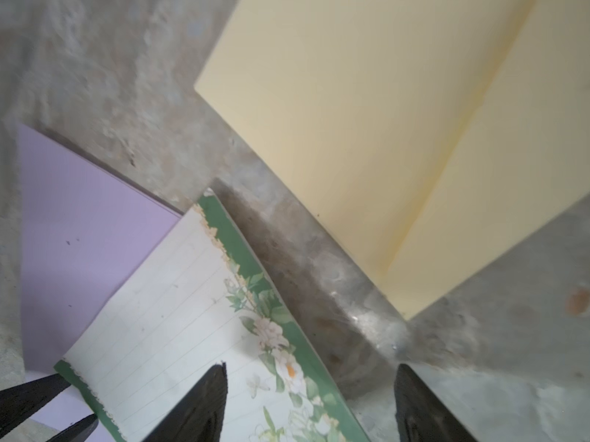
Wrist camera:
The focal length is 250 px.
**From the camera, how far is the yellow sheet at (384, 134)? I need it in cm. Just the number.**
8.0

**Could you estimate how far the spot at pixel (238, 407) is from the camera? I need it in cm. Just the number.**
11.2

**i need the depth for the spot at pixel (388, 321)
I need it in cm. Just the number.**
9.5

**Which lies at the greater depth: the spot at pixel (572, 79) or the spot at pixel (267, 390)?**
spot at pixel (267, 390)

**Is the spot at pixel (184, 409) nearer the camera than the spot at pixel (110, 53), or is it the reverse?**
spot at pixel (184, 409)

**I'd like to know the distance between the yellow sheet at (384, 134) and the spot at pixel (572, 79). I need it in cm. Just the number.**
4.6

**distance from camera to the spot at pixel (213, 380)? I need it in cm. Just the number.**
7.8

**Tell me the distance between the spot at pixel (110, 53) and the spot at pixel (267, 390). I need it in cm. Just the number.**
14.4

